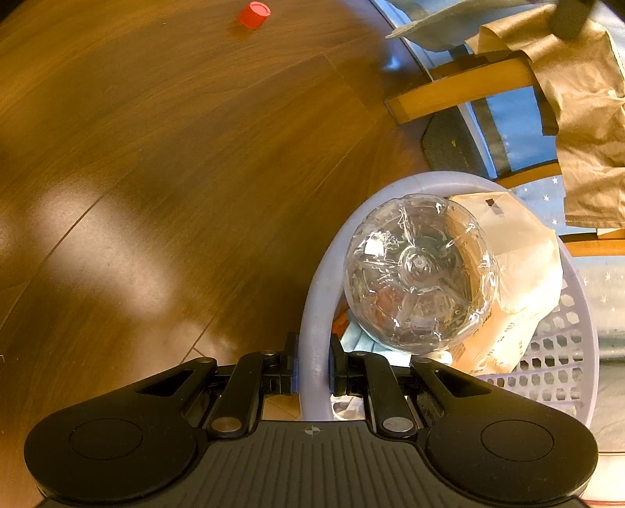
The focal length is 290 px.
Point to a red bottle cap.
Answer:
(254, 14)

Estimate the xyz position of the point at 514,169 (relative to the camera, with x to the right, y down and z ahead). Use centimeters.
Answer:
(66.1, -32.5, 71.5)

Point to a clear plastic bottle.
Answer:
(420, 269)

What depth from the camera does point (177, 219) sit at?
229mm

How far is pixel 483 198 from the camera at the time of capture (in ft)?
0.485

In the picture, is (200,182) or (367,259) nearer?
(367,259)

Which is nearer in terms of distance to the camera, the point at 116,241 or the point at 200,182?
the point at 116,241

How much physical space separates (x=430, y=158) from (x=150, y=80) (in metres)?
0.525

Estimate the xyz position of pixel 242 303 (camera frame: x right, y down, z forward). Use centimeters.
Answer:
(-5.6, 2.8, 26.3)

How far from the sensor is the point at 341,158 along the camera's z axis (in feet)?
1.194

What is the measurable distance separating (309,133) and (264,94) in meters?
0.074

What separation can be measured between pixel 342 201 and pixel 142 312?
0.854 feet

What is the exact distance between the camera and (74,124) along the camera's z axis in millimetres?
168

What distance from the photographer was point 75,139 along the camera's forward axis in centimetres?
17.0

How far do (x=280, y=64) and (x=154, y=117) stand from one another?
0.627 ft

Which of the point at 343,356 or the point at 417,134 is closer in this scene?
the point at 343,356

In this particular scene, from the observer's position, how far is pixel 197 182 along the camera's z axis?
242mm

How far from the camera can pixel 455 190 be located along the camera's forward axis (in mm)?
150

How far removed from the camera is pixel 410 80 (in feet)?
1.789
